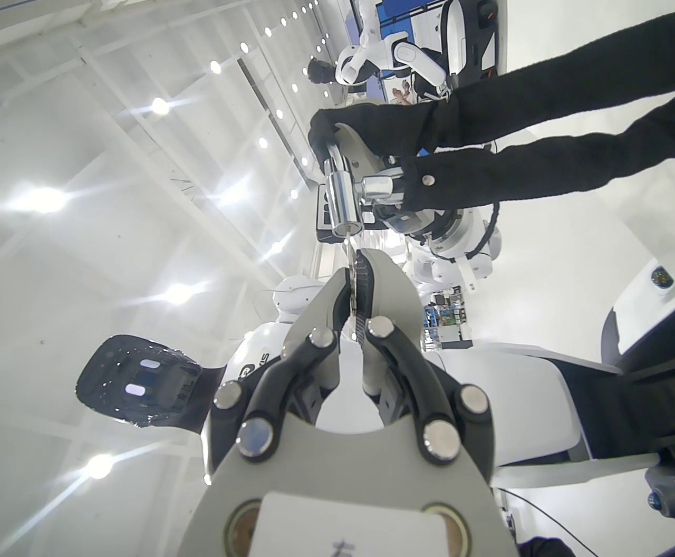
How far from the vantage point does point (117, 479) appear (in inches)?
89.07

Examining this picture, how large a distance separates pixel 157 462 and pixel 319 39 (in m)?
8.24

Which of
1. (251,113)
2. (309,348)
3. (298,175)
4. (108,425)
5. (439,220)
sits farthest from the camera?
(298,175)

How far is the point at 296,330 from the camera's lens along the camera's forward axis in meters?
0.10

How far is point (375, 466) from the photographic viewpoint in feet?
0.18

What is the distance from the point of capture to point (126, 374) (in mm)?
478

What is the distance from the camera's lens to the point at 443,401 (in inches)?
2.58

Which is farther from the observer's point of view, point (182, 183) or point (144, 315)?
point (182, 183)

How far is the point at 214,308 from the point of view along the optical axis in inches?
141.14

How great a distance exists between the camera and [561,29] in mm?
306

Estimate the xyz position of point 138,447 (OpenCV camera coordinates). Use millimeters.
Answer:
(-2194, 1924, 2466)

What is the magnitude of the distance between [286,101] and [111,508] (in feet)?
21.84

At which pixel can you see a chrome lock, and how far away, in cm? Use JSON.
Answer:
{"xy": [343, 203], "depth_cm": 12.6}

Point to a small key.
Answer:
(349, 243)

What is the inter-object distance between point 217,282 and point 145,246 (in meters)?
1.04

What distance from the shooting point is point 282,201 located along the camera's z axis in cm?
490.3

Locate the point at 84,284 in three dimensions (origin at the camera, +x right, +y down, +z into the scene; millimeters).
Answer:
(-2640, 174, 2371)

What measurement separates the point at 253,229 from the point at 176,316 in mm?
1886

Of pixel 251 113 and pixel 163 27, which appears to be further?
pixel 251 113
